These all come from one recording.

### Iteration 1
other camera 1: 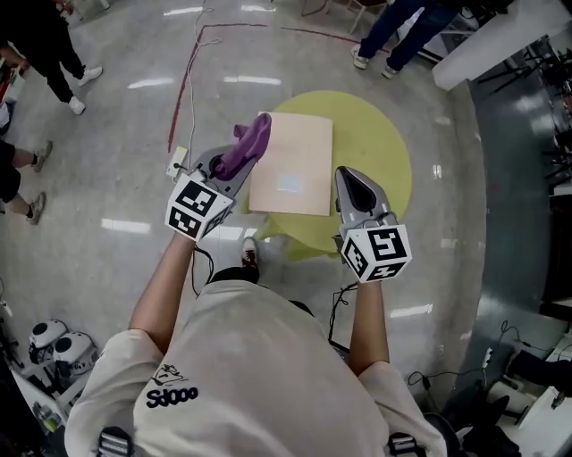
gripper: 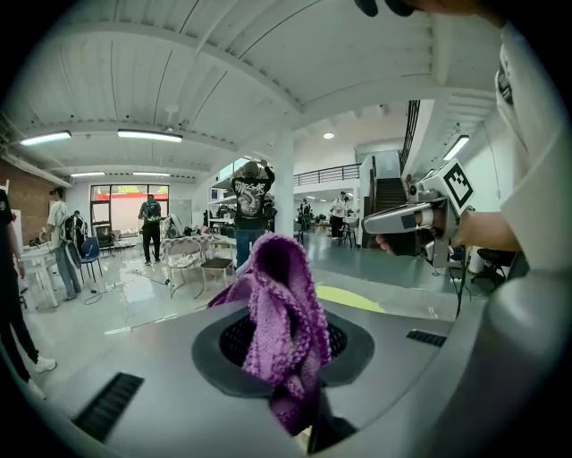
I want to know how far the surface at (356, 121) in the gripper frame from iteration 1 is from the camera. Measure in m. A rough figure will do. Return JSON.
{"value_m": 5.8}
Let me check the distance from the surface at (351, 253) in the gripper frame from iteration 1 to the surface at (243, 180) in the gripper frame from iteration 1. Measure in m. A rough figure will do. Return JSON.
{"value_m": 2.6}

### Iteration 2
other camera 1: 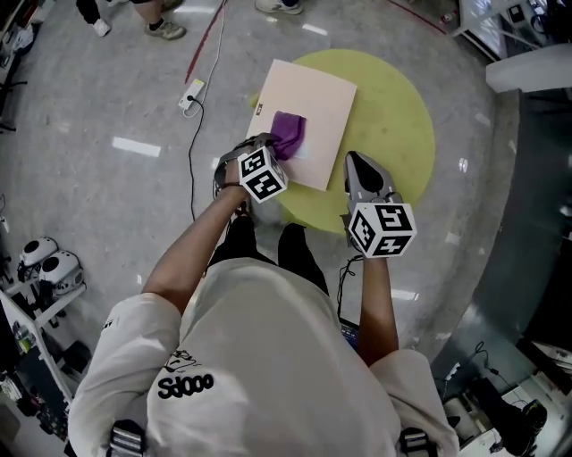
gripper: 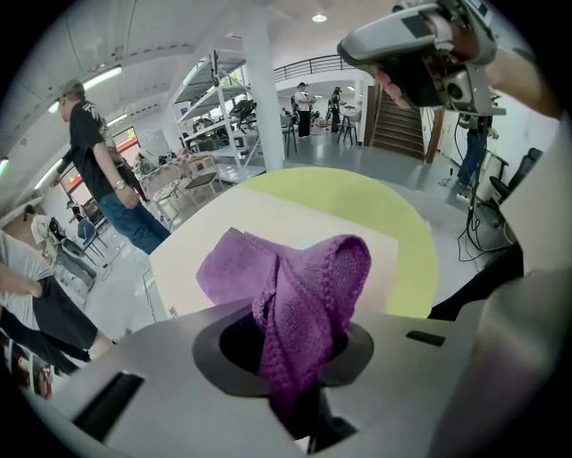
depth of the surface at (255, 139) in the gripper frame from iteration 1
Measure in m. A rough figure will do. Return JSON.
{"value_m": 2.6}
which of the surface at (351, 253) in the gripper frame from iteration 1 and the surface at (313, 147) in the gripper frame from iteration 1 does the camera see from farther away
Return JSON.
{"value": "surface at (313, 147) in the gripper frame from iteration 1"}
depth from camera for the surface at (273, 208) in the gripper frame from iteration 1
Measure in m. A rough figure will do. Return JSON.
{"value_m": 2.3}
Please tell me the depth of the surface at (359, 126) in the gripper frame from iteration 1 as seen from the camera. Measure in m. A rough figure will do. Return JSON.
{"value_m": 5.9}
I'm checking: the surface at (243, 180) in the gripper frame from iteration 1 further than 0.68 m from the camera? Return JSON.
{"value": true}
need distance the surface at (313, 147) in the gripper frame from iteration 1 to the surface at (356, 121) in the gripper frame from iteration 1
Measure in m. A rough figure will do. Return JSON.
{"value_m": 3.0}
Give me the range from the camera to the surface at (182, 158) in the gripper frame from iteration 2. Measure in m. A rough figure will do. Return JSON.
{"value_m": 1.6}
